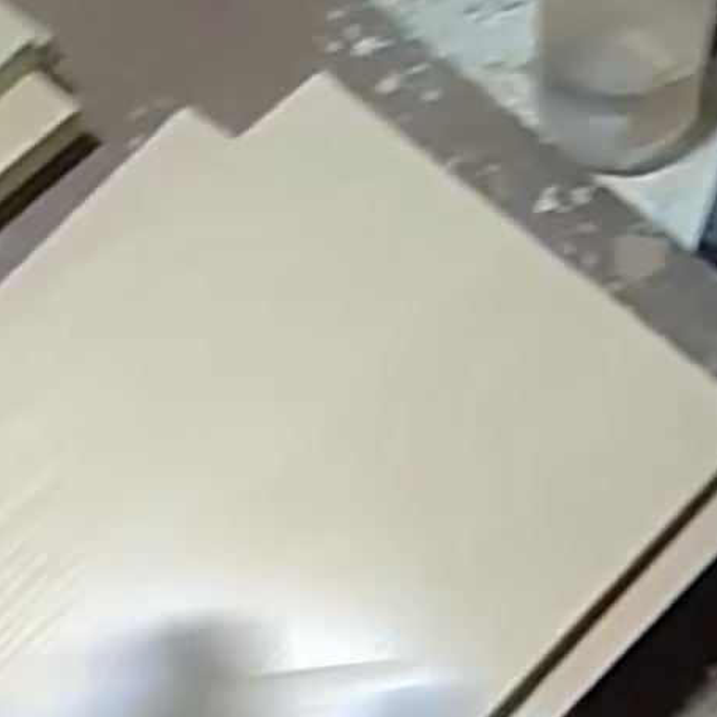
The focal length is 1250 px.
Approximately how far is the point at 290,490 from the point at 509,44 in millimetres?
293

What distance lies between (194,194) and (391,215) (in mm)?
66

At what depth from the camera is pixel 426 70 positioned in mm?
607

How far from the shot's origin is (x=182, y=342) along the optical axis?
0.432m

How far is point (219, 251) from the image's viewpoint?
0.433 m

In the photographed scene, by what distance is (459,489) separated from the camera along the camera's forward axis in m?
0.428

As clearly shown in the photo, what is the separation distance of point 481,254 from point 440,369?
4.1 cm

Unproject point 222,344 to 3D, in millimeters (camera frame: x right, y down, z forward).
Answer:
(-45, -4, 434)

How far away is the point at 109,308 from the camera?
1.399 feet

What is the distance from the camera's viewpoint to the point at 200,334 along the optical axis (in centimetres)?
43.3

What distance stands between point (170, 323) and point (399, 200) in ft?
0.286

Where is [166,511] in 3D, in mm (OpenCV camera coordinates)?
(-65, 52, 428)

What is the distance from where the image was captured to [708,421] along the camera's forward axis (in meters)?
0.387

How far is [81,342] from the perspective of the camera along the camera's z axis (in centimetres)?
42.5

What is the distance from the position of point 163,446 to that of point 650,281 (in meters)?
0.235

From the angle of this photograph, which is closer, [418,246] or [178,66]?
[418,246]

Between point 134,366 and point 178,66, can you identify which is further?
point 178,66

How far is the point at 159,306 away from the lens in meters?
0.430

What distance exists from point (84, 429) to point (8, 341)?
0.119 ft

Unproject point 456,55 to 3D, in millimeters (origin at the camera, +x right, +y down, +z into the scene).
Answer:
(49, -146, 635)
